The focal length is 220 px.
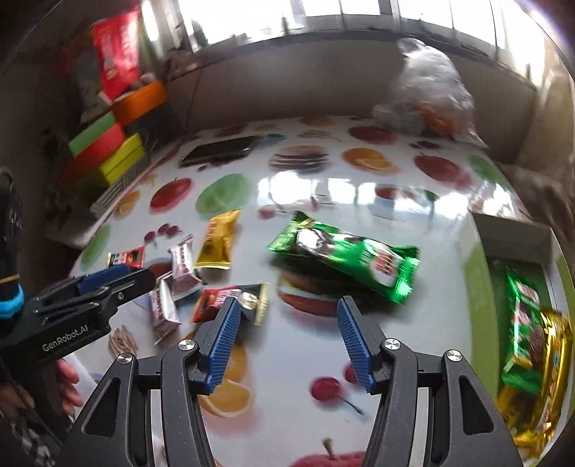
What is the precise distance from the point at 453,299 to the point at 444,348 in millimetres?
44

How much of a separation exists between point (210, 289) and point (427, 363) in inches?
7.09

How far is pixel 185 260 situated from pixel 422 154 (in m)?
0.370

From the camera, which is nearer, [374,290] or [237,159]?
[374,290]

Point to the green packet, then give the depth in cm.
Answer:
[352,258], 17.1 cm

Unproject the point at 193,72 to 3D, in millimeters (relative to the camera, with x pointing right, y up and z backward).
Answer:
(-261, 483, -439)

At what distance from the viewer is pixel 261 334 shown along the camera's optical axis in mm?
159

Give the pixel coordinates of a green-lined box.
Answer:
(478, 284)

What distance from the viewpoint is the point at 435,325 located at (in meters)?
0.134

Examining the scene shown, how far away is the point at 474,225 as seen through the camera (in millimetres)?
139

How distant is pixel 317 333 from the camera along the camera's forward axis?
153mm

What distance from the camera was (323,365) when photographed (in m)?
0.136

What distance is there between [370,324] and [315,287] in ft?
0.295

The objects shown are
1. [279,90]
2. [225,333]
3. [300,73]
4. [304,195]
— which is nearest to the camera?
[225,333]

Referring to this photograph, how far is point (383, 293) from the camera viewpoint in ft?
0.503

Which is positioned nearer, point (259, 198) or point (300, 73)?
point (259, 198)

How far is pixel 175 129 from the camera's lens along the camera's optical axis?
1.830 ft

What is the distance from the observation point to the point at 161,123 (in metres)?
0.526

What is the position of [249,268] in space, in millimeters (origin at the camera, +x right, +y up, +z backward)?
(-35, -22, -202)
